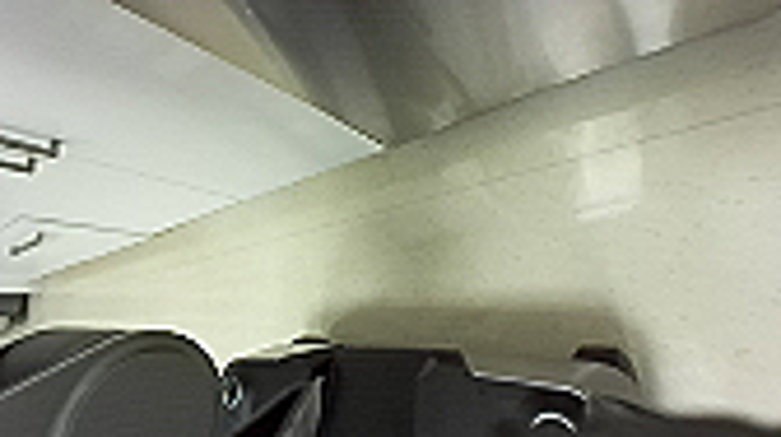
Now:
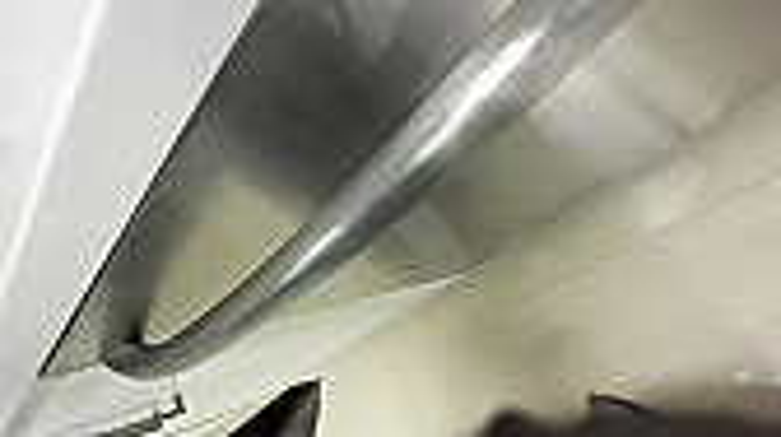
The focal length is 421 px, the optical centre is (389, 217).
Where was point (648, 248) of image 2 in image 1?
[558, 172]
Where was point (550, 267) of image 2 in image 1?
[466, 170]
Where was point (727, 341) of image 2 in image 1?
[589, 272]
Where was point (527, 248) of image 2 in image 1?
[452, 147]
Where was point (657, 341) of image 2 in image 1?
[531, 260]
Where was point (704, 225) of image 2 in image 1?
[615, 161]
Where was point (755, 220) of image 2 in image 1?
[659, 167]
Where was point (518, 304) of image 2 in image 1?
[424, 199]
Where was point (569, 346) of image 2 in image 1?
[453, 247]
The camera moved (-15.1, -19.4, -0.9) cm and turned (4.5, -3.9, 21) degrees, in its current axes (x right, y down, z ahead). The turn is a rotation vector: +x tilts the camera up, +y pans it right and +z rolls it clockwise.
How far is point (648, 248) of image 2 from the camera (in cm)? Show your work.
In image 1: (558, 172)
Lens distortion: small
With the camera's turn undone = (558, 172) rotated by (-4.5, 3.9, -21) degrees = (567, 140)
Disparity in y = 140 - 248 = -108 px
Pixels from centre = 140 - 217 = -77 px
Depth = (focal length * move down - pixels from centre * move ahead) / disparity = (421 * (-19.4) - (-77) * (-0.9)) / (-108) = (-8167.4 - 69.3) / (-108) = -8236.7 / (-108) = 76.3 cm
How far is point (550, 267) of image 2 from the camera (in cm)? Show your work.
In image 1: (466, 170)
Lens distortion: small
With the camera's turn undone = (466, 170) rotated by (-4.5, 3.9, -21) degrees = (478, 172)
Disparity in y = 172 - 267 = -95 px
Pixels from centre = 172 - 217 = -45 px
Depth = (focal length * move down - pixels from centre * move ahead) / disparity = (421 * (-19.4) - (-45) * (-0.9)) / (-95) = (-8167.4 - 40.5) / (-95) = -8207.9 / (-95) = 86.4 cm
